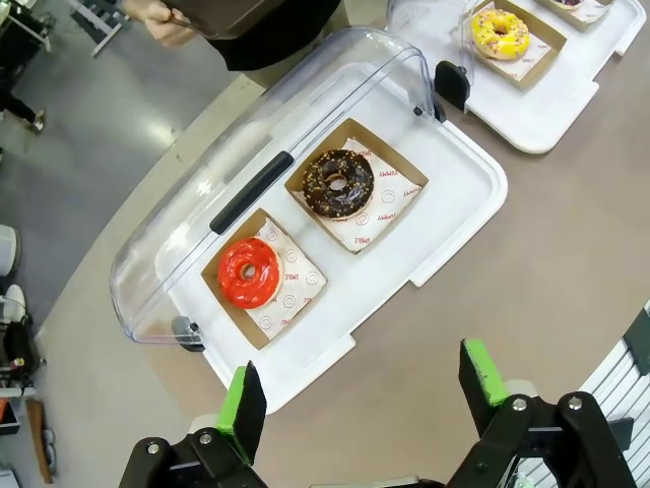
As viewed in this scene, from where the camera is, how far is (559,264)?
40.0cm

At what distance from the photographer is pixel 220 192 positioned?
0.32 m

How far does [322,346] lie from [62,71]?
3.65 metres

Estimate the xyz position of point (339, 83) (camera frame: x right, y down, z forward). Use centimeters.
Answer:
(1.5, -15.1, 31.5)

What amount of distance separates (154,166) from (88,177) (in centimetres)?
65.6

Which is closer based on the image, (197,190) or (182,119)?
(197,190)

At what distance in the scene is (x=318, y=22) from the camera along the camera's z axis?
739 mm

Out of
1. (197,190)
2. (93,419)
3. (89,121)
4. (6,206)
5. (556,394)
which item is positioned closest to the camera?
(197,190)

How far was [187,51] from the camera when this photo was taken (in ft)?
6.37

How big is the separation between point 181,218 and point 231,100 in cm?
159.3

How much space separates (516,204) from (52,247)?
267.4 cm

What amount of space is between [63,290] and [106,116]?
118.5 centimetres

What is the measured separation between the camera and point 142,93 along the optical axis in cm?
199.4

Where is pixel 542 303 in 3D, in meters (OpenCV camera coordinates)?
(0.271, 0.067, 0.398)

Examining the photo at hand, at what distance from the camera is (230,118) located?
1.70m

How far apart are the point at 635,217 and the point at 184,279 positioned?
66.1 cm

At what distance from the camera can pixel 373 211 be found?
473 mm

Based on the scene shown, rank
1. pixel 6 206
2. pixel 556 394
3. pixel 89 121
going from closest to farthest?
pixel 556 394
pixel 89 121
pixel 6 206

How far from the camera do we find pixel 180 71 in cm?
191.6

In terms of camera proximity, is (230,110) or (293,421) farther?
(230,110)

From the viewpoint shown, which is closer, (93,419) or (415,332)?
(415,332)

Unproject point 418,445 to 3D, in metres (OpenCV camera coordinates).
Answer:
(0.120, 0.249, 0.411)

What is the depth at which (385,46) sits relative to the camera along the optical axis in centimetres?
31.2
